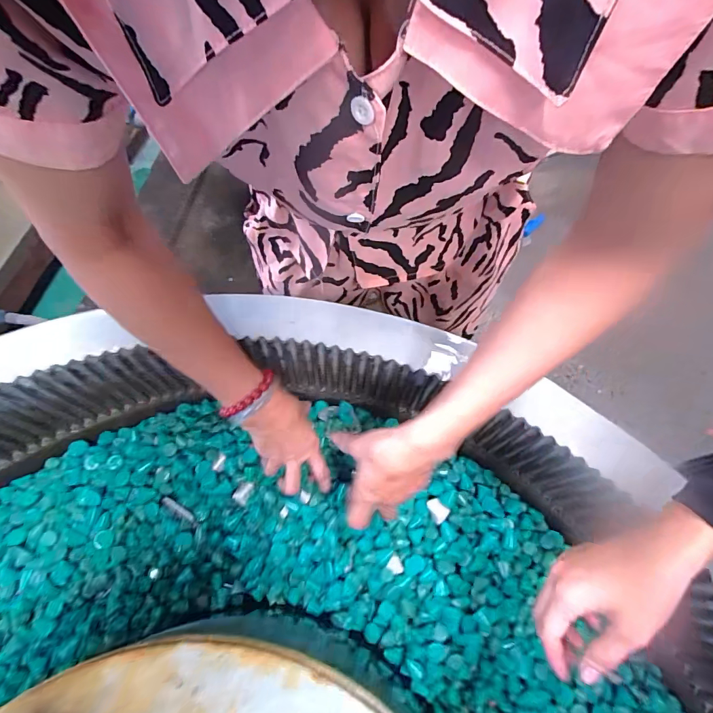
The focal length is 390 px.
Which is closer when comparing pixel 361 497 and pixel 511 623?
pixel 361 497

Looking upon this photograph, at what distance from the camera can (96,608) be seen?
445 mm

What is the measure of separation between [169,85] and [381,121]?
3.59 inches

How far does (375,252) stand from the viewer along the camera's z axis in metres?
0.421

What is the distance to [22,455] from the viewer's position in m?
0.469

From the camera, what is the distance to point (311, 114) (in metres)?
0.190

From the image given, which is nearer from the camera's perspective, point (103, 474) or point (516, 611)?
point (516, 611)

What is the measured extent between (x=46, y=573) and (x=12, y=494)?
0.106 m

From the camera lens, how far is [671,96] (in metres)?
0.155

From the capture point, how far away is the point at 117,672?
0.273 meters

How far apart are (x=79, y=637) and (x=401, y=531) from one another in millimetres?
376

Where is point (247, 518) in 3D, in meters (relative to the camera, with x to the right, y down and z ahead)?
(-0.135, 0.200, 0.484)

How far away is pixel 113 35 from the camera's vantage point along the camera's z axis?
15.3 cm

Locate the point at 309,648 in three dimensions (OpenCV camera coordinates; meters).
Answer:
(-0.053, 0.335, 0.448)

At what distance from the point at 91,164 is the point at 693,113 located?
0.288m

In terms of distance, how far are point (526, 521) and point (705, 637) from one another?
176mm

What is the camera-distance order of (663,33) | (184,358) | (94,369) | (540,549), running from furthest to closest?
(540,549) → (94,369) → (184,358) → (663,33)

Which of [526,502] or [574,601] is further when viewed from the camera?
[526,502]

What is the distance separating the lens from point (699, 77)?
145 millimetres

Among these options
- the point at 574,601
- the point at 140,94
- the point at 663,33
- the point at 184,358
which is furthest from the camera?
the point at 184,358

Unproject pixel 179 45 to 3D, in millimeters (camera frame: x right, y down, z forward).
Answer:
(-69, -121, 152)

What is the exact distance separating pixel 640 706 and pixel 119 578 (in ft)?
1.891

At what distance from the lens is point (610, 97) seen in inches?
5.62
